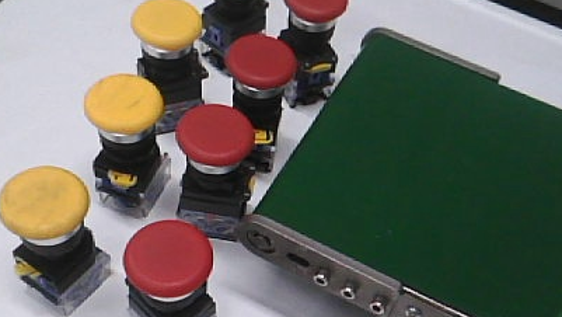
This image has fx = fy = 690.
**Question:** Dragging the mouse pointer from the red button at pixel [167, 257] to the yellow button at pixel [42, 204] in this image, which way would it move, left or right?
**Answer:** left

**Question:** To bring the yellow button at pixel [42, 204] horizontally closer to the red button at pixel [167, 257], is moving it rightward in the image the wrong way?
**Answer:** no

